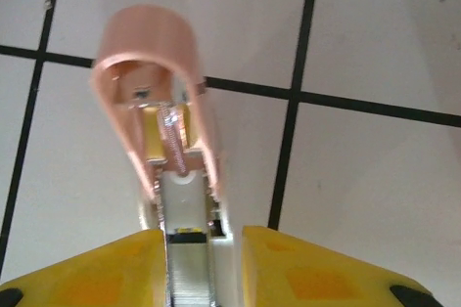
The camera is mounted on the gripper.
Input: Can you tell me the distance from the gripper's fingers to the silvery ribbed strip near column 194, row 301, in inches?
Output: From the fingertips, the distance to the silvery ribbed strip near column 194, row 301 comes to 1.6 inches.
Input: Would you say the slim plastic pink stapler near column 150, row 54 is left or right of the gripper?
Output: In the photo, the slim plastic pink stapler near column 150, row 54 is found to the left of the gripper.
